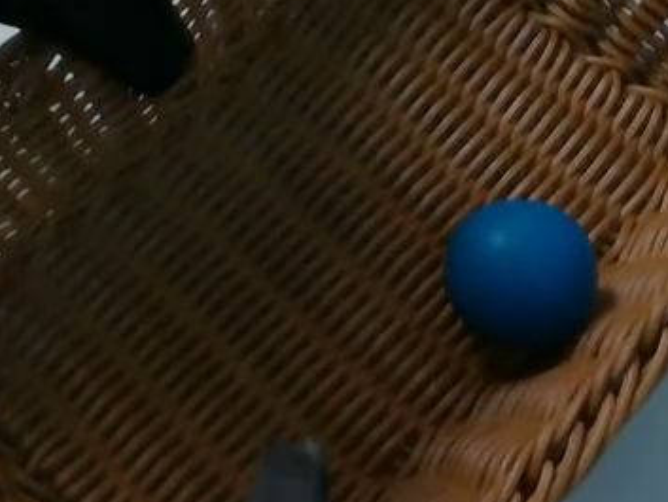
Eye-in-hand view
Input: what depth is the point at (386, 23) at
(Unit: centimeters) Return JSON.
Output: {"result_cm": 41.3}
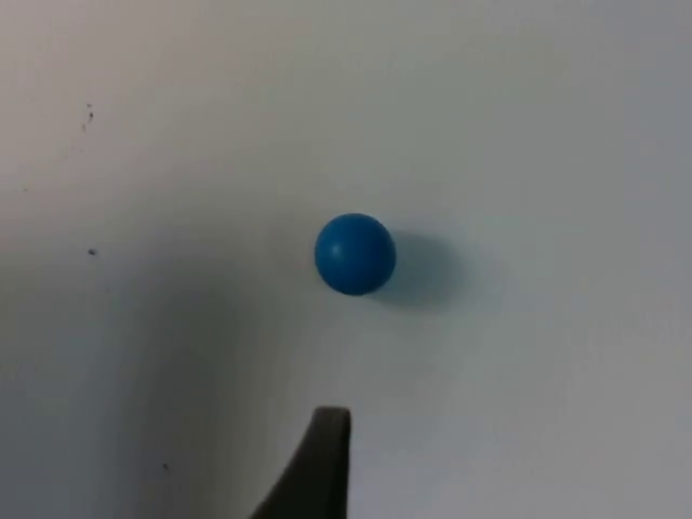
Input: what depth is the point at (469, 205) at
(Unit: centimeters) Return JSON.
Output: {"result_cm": 38.4}
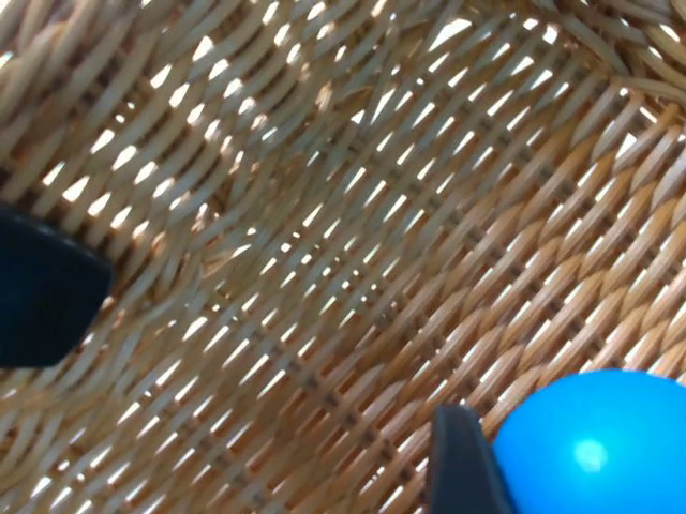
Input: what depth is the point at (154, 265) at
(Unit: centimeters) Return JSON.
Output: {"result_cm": 12.9}
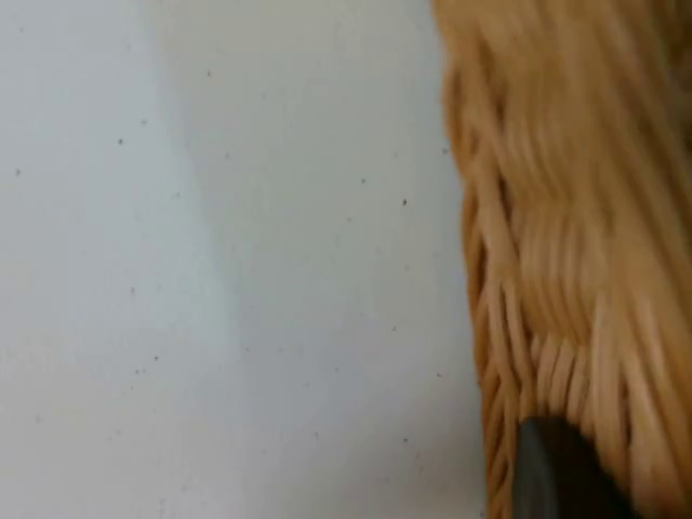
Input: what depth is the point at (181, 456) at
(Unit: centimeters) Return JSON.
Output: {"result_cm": 12.9}
